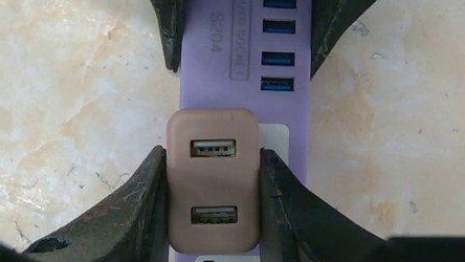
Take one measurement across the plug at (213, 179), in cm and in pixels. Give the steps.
Physical span: about 3.8 cm
Edges: (213, 109), (213, 253)
Span in pixels = 253 - 109 = 144 px
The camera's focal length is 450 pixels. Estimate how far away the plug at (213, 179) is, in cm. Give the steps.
Depth = focal length * physical span / span in pixels = 450 * 3.8 / 144 = 11.9 cm
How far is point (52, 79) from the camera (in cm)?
19.2
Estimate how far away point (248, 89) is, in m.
0.167
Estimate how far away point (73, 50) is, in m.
0.193
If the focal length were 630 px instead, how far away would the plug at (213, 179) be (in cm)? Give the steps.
Depth = focal length * physical span / span in pixels = 630 * 3.8 / 144 = 16.6 cm
